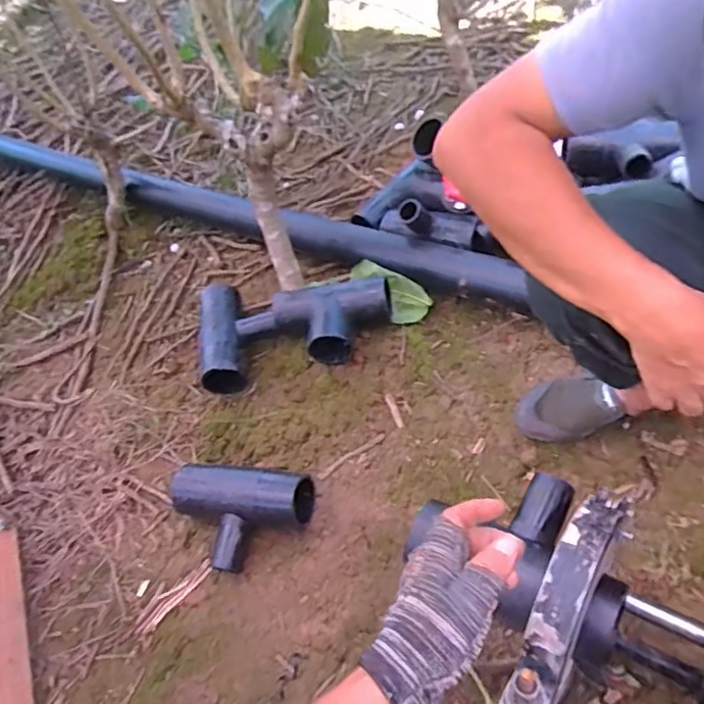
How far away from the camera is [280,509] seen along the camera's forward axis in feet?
2.924

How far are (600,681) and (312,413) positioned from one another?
608 mm

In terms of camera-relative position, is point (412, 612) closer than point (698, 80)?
Yes

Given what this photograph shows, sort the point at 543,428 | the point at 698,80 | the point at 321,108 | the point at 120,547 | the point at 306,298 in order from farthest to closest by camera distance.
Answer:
the point at 321,108 → the point at 306,298 → the point at 120,547 → the point at 543,428 → the point at 698,80

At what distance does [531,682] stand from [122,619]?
70.8cm

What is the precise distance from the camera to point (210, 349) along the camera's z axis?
46.00 inches

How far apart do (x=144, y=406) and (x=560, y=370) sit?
0.811 meters

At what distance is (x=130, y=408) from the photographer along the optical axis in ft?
4.028

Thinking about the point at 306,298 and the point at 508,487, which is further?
the point at 306,298

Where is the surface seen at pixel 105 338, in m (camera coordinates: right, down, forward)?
(-0.567, -0.032, 1.357)

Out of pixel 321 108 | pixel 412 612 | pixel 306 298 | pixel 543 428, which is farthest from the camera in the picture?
pixel 321 108

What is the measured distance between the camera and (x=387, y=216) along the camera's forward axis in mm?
1324

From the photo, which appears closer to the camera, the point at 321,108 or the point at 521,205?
the point at 521,205

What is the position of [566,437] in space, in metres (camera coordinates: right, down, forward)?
(0.341, 0.135, 0.938)

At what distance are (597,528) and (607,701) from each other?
344 mm

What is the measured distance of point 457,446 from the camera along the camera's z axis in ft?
3.328

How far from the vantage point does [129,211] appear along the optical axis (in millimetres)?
1662

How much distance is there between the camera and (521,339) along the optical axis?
1118mm

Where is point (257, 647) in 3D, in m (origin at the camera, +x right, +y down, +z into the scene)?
(-0.138, 0.432, 0.862)

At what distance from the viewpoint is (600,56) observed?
1.651ft

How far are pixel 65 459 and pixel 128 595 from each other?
0.347 meters

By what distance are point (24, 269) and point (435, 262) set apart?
3.972 feet

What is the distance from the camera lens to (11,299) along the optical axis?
153.4cm
